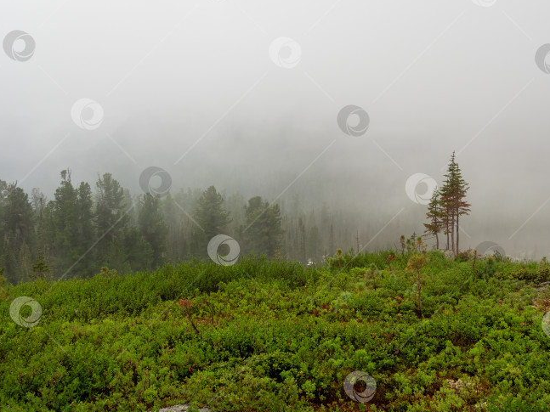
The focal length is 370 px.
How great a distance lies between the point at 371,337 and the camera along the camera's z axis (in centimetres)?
868

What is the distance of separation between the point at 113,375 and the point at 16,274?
63059 millimetres

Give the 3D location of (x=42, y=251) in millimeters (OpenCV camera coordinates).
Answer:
(-41208, 8014, 64642)

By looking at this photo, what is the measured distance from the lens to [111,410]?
20.0 ft

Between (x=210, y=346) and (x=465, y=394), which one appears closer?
(x=465, y=394)

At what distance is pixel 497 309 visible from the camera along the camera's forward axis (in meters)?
9.37

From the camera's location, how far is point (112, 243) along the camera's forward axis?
55484mm

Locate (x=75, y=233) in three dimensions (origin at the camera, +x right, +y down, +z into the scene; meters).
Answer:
(-31.60, 4.34, 57.77)

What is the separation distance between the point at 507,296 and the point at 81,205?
200 feet

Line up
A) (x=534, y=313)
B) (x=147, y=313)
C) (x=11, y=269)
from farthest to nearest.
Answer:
1. (x=11, y=269)
2. (x=147, y=313)
3. (x=534, y=313)

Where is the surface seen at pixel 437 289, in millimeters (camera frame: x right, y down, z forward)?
(5113, 2635, 11666)

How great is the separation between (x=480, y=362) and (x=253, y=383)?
15.2 feet

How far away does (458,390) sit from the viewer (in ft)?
22.3

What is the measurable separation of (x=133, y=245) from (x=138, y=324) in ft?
182

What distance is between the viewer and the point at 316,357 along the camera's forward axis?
7796mm

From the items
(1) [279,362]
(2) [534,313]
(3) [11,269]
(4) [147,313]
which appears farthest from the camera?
(3) [11,269]

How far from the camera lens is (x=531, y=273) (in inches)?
491

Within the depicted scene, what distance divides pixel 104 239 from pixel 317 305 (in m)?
56.8

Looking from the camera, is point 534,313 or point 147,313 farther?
point 147,313

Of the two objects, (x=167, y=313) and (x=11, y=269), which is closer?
(x=167, y=313)

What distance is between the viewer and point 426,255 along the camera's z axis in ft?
51.7

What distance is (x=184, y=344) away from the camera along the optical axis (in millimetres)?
8364

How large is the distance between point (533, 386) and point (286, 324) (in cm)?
511
